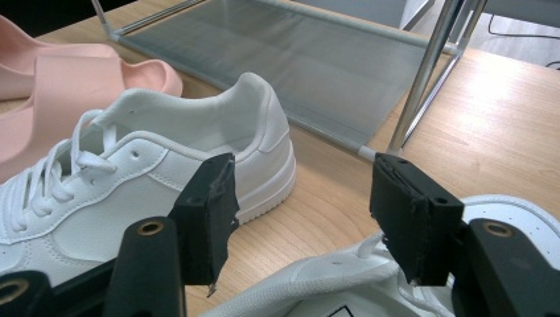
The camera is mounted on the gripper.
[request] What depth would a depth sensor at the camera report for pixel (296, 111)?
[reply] 33.5cm
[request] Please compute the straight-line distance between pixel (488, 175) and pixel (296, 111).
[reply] 20.2cm
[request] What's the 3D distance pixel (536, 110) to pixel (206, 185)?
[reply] 40.9cm
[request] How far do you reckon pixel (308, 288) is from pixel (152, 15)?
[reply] 57.9cm
